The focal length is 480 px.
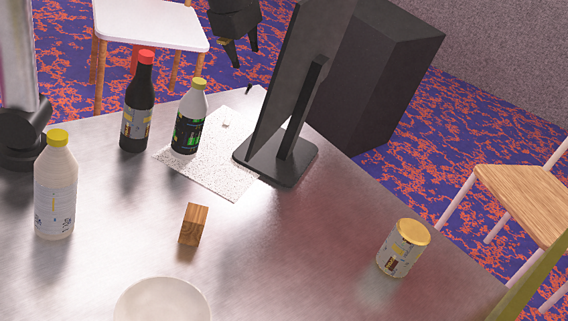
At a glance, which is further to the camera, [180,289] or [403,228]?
[403,228]

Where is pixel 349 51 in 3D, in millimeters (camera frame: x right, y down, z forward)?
(300, -500, 2185)

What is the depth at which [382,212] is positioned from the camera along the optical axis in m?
1.153

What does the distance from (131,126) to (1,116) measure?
0.243 meters

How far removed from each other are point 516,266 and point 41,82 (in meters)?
2.334

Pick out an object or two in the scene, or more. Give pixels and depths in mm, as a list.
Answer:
- monitor [295, 91]: 1019 mm
- can [402, 247]: 943 mm
- bottle [55, 188]: 741 mm

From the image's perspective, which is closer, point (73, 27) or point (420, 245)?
point (420, 245)

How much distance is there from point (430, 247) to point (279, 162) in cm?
40.6

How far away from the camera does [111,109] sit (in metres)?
2.179

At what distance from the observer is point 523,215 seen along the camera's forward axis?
5.435ft

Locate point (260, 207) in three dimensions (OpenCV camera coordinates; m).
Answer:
(-0.050, 0.103, 1.034)

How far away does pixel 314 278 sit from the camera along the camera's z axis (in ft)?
3.027

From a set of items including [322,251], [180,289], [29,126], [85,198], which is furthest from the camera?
[322,251]

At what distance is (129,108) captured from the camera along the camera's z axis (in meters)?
0.979

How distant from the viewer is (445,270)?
1.059m

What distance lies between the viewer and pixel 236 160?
1.122 m

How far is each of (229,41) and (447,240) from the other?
0.723 metres

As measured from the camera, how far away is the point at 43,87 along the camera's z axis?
2148 millimetres
